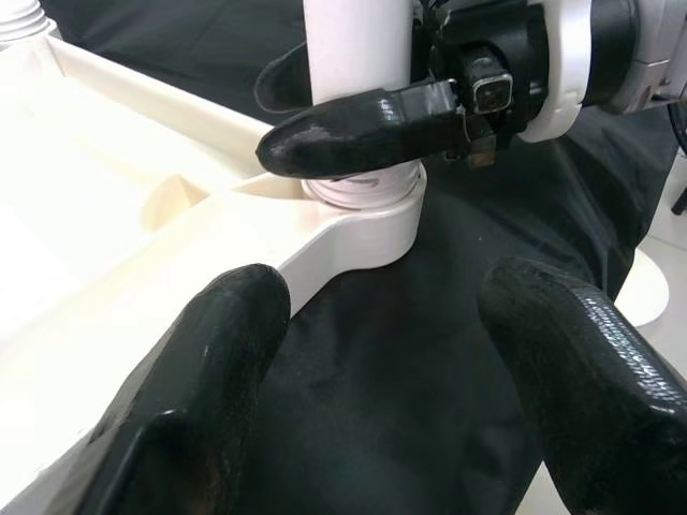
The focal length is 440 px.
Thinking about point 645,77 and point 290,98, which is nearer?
point 645,77

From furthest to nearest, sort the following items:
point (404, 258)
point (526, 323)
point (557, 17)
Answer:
point (404, 258), point (557, 17), point (526, 323)

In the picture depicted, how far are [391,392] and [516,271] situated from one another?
8.0 centimetres

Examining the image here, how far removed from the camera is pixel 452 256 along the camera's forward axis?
0.192m

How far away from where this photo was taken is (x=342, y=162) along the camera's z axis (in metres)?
0.142

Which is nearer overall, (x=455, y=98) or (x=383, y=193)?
(x=455, y=98)

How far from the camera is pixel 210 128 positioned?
218 millimetres

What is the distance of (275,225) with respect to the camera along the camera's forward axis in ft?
0.553

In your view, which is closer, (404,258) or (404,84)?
(404,84)

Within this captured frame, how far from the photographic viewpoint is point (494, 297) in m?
0.092

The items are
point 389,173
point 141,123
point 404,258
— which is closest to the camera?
point 389,173

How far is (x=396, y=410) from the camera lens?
0.478ft

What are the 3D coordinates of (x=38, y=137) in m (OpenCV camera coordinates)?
(-0.181, -0.069, 0.248)

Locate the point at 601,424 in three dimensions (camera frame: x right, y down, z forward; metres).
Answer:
(0.035, 0.023, 0.060)

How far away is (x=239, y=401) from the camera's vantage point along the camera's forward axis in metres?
0.069

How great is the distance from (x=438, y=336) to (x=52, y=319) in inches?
5.15

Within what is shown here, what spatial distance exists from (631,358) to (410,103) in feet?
0.327

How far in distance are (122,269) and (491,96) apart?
0.435 ft

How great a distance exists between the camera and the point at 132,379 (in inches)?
2.45

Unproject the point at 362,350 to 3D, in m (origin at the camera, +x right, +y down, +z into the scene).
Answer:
(0.004, 0.035, 0.161)

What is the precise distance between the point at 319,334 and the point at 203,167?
101mm

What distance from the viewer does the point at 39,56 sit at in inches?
10.78

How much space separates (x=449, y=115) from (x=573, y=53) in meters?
0.041
